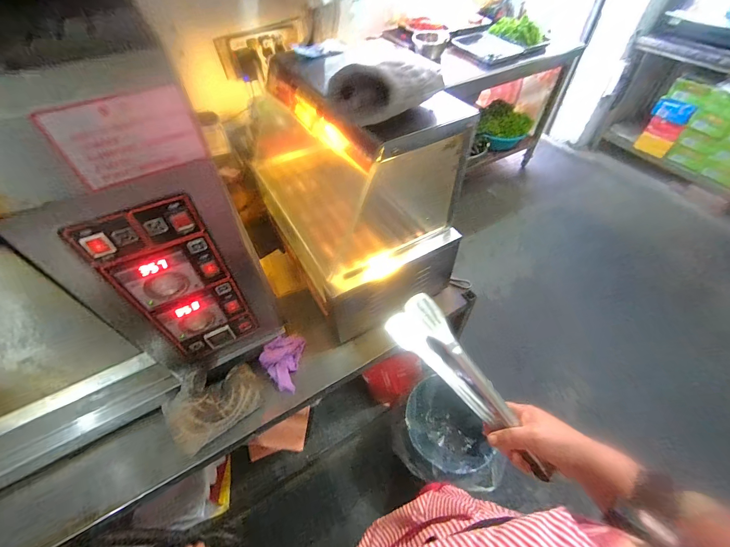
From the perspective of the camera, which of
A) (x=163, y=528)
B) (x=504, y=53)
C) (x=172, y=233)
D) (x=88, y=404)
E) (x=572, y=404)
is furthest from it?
(x=504, y=53)

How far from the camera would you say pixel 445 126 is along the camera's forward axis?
1.913 ft

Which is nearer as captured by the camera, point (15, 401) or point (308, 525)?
point (15, 401)

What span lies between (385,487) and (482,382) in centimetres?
104.2

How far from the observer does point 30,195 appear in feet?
1.111

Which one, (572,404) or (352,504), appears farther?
(572,404)

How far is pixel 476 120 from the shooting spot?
0.550 metres

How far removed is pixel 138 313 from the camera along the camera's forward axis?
1.719 ft

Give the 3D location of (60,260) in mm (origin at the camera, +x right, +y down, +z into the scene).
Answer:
(-390, -16, 406)

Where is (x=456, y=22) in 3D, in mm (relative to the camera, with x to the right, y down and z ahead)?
(582, -1591, 2007)

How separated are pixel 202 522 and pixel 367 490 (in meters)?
0.564

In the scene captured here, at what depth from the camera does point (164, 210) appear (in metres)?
0.423

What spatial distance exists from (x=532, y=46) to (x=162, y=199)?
7.546 feet

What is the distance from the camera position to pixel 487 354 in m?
1.660

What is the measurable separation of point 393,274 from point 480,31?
6.522ft

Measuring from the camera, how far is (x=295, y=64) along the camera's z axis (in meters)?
0.723

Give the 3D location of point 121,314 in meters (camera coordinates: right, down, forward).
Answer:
(-0.394, 0.066, 0.511)

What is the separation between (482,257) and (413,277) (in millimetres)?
1418

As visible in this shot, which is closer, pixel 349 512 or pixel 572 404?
pixel 349 512

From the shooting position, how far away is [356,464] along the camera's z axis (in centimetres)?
122.4

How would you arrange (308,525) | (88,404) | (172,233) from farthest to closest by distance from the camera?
(308,525) > (88,404) > (172,233)

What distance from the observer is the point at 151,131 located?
347 millimetres

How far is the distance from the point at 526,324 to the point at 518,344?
0.118 m
